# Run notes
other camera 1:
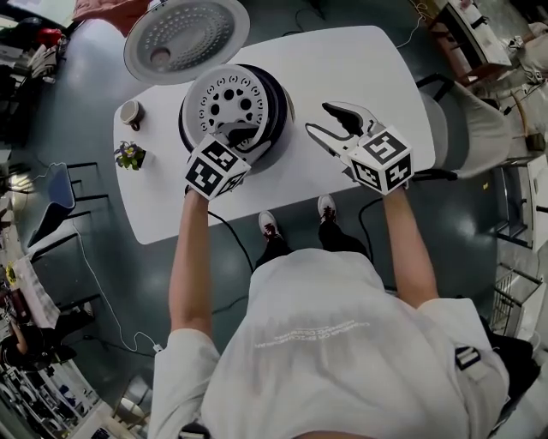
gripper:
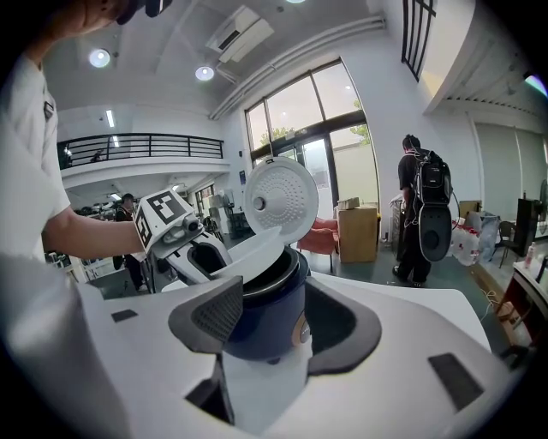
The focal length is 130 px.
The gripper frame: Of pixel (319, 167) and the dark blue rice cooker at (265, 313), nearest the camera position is the dark blue rice cooker at (265, 313).
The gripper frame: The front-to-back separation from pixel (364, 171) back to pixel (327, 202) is 0.65 meters.
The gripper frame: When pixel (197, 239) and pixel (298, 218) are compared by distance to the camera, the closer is pixel (197, 239).
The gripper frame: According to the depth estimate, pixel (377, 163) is 2.02 meters from the camera.
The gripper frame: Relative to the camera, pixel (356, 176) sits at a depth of 2.52 meters.
